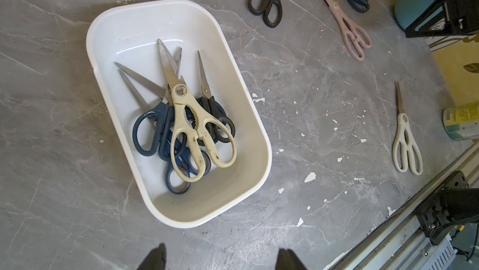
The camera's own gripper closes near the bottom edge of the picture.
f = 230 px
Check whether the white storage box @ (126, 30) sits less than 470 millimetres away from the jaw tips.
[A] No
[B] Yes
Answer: B
